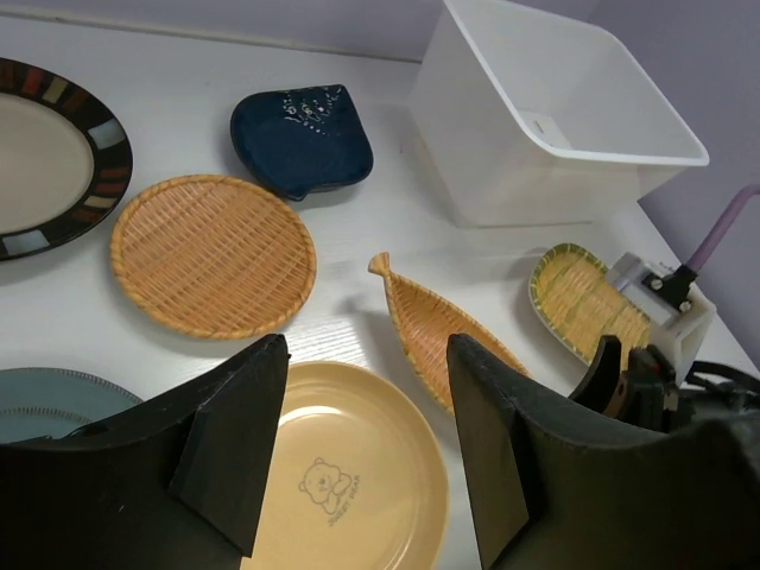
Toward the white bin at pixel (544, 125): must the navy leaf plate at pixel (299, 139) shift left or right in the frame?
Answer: Right.
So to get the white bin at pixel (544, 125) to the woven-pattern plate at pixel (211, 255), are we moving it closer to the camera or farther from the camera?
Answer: Closer.
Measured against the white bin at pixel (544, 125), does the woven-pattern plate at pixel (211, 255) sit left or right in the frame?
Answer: Left.
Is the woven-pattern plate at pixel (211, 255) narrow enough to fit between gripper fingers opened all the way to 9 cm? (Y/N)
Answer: N.
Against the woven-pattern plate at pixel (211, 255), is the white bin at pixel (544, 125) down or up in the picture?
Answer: Up.
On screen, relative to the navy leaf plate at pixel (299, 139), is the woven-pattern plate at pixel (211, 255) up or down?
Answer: Down.
